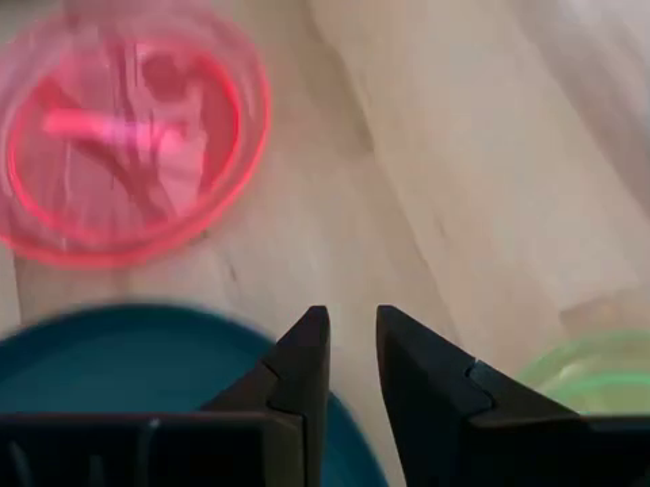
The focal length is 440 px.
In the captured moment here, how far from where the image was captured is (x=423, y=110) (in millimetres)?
235

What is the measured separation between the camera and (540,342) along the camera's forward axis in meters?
0.193

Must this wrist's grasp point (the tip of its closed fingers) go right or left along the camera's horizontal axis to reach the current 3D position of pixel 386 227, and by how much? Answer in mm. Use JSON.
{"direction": "right", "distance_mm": 21}

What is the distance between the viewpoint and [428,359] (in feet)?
0.249

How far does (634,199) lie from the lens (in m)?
0.218

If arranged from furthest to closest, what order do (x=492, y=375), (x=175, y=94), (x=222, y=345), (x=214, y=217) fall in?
(x=175, y=94), (x=214, y=217), (x=222, y=345), (x=492, y=375)

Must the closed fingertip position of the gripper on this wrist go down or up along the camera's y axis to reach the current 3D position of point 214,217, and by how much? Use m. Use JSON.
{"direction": "up", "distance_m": 0.032}

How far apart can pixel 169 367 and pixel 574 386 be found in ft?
0.565

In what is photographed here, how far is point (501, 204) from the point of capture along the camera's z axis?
21.6cm

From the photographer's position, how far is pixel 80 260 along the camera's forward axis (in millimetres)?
204

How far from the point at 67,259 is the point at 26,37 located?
0.146m

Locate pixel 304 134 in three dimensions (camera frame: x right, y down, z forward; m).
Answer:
(-0.011, -0.057, 0.229)

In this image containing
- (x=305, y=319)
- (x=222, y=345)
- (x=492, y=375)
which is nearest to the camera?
(x=492, y=375)

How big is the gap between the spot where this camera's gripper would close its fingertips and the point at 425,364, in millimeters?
36

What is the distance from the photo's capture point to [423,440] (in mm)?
74

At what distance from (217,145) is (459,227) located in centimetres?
12.9

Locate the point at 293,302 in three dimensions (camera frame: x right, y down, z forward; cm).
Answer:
(-1.4, 2.7, 19.8)

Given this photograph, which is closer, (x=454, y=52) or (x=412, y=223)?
(x=412, y=223)

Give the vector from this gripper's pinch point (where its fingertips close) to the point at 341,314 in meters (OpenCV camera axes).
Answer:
(-0.001, 0.013, 0.087)

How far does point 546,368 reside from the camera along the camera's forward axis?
0.189 m

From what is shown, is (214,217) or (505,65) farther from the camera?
(505,65)

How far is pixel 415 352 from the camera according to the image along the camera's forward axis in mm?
79

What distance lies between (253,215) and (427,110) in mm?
109

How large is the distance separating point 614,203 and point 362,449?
0.169 m

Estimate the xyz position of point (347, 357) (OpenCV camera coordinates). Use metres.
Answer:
(0.010, 0.050, 0.190)

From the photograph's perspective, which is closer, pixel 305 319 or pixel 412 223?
pixel 305 319

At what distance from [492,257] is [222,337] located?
5.06 inches
